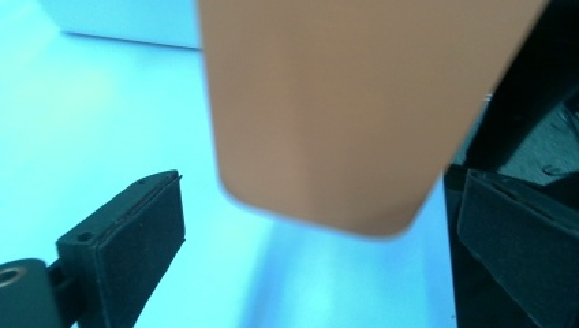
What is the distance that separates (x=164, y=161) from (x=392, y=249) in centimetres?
16.2

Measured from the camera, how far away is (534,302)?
66mm

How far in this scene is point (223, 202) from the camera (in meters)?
0.192

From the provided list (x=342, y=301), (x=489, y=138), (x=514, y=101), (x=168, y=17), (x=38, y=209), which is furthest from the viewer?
(x=489, y=138)

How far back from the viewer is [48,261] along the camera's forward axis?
0.552 ft

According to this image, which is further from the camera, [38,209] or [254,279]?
[38,209]

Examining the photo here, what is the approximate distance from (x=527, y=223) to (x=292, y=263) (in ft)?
0.409

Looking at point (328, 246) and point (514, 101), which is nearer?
point (328, 246)

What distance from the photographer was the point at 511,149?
1.402 ft

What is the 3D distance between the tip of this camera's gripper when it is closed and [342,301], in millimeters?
86

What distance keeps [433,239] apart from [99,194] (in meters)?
0.215

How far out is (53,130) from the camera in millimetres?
221

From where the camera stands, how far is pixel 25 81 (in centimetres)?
25.0

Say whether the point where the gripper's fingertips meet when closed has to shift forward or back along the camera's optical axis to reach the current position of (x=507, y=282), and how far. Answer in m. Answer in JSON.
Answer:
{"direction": "back", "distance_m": 0.039}

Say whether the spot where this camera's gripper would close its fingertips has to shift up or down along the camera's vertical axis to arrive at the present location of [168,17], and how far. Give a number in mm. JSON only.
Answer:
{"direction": "up", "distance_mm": 130}

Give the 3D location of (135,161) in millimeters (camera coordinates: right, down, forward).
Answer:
(-107, -1, 207)

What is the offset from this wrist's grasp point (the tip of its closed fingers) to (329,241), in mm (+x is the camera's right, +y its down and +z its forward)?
(14, 40, 66)

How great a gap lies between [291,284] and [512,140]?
413 millimetres

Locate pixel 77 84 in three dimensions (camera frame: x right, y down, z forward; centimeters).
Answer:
(-18.0, -6.7, 24.9)

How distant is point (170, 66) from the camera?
0.265 m

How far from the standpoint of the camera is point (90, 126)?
0.224 m

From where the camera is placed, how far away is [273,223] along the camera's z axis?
0.184 metres

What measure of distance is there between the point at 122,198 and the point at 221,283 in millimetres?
107

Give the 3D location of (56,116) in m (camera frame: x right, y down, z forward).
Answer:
(-0.181, -0.036, 0.228)

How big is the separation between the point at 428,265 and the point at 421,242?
0.014 meters

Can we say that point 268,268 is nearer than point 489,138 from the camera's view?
Yes

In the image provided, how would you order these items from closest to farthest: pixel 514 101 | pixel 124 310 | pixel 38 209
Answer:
pixel 124 310 → pixel 38 209 → pixel 514 101
